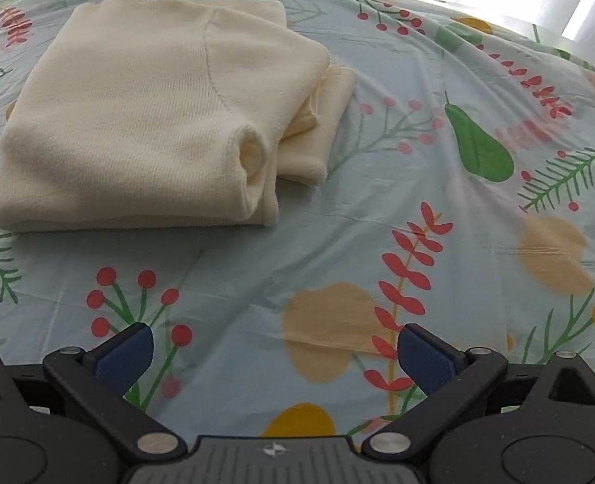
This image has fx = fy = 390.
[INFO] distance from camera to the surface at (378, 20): 370mm
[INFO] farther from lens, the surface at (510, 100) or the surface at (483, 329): the surface at (510, 100)
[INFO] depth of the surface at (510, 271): 238mm
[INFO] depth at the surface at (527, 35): 422mm
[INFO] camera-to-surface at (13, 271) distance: 205mm
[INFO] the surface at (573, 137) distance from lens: 307mm
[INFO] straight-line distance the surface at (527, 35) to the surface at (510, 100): 205mm
